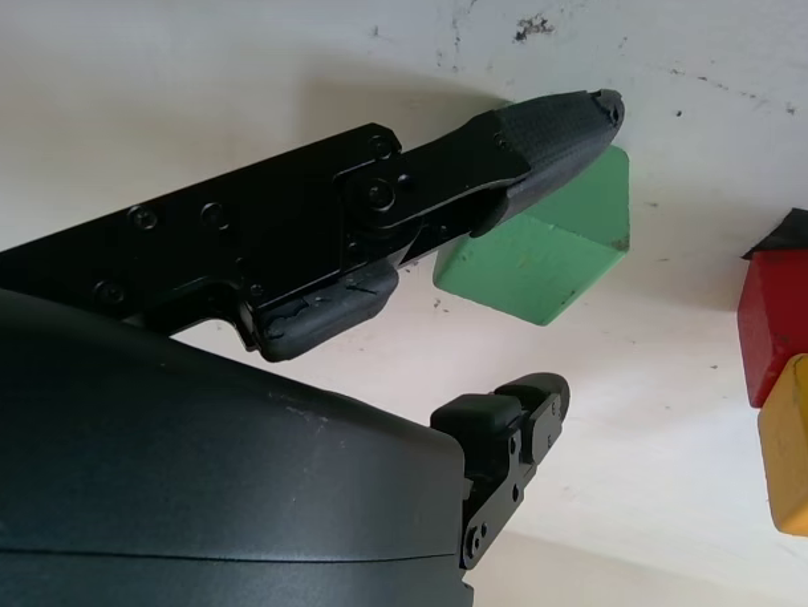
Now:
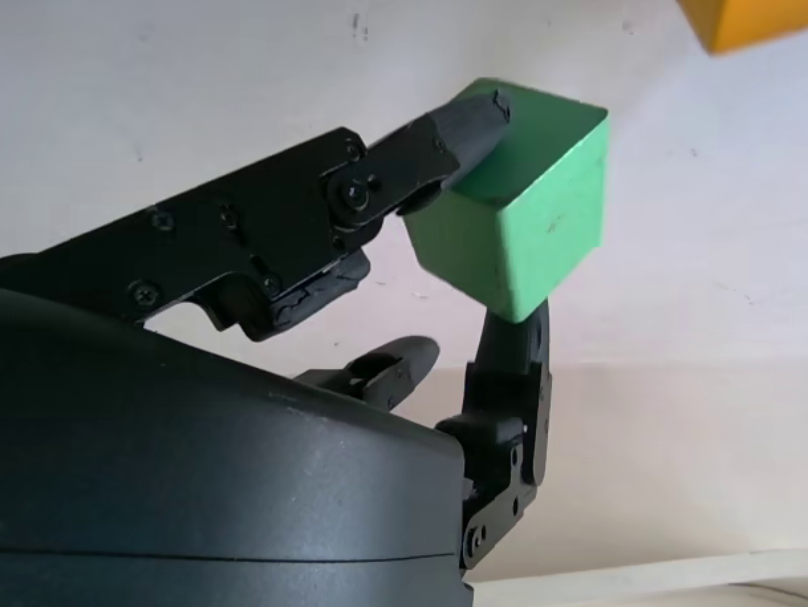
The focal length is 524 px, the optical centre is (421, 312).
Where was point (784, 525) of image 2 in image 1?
out of view
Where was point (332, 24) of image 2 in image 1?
[414, 297]
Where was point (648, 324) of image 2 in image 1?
[690, 550]
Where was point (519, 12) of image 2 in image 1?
[603, 329]
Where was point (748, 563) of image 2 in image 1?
out of view
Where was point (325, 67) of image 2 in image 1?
[401, 319]
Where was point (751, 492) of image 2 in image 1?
out of view
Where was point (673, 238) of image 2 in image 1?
[732, 503]
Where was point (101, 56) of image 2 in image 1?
hidden
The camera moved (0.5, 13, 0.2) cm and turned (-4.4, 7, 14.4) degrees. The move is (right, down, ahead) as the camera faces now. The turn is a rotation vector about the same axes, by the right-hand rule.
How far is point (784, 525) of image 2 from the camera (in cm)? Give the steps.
Same point in image 1: out of view, so can't triangulate
Depth by eye ≈ 70.9 cm
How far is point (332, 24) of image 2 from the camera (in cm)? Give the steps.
Same point in image 1: (414, 297)
Lens distortion: small
Without the rotation = (414, 297) rotated by (4.4, -7, -14.4) degrees = (341, 267)
Shift in y = 267 - 24 = 243 px
Pixels from centre = 267 - 312 = -45 px
Depth = (focal length × move down - pixels from centre × move ahead) / shift = (524 × 13 - (-45) × 0.2) / 243 = (6812 - (-9)) / 243 = 6821 / 243 = 28.1 cm
